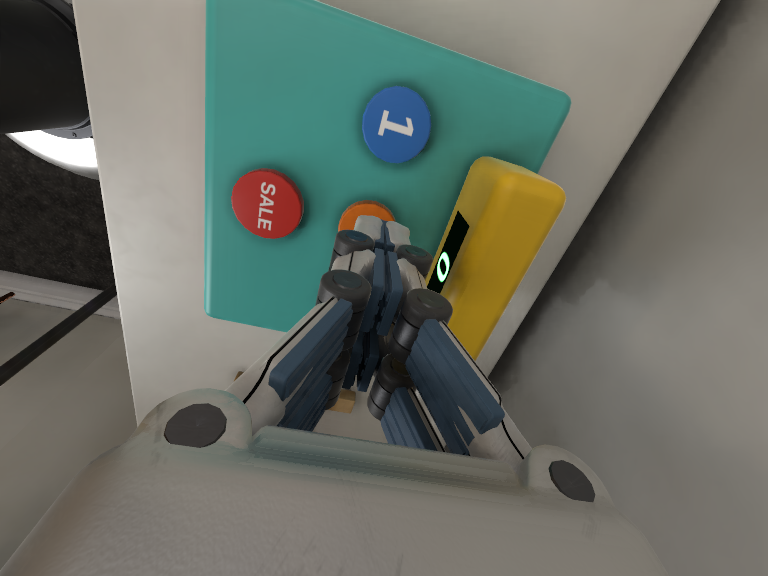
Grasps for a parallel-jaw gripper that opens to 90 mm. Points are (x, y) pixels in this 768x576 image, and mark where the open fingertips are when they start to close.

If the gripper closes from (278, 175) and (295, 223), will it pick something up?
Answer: No

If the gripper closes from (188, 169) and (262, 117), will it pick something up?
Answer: No

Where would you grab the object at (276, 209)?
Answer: [[225, 161], [309, 239]]

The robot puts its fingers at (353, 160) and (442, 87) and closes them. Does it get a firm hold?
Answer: Yes

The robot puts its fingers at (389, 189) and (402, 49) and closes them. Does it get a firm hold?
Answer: Yes

